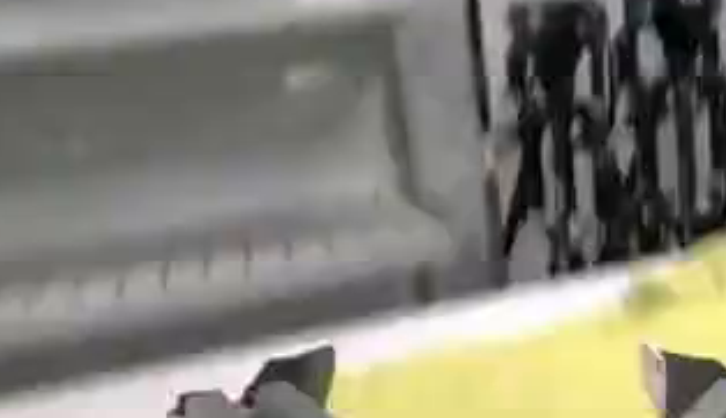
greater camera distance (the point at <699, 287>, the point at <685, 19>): the point at <685, 19>
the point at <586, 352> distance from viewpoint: 443 mm
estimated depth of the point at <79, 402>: 466 mm
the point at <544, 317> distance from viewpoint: 496 mm
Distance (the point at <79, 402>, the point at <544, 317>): 287 mm
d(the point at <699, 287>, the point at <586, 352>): 118 mm
